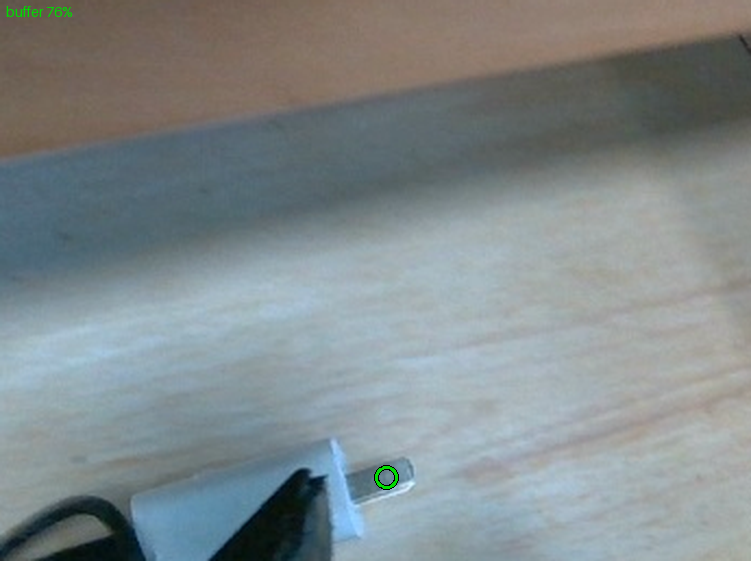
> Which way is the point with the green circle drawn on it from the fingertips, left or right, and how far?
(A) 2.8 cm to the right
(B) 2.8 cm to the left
(B) 2.8 cm to the left
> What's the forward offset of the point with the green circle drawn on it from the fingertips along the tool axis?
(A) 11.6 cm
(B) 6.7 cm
(A) 11.6 cm
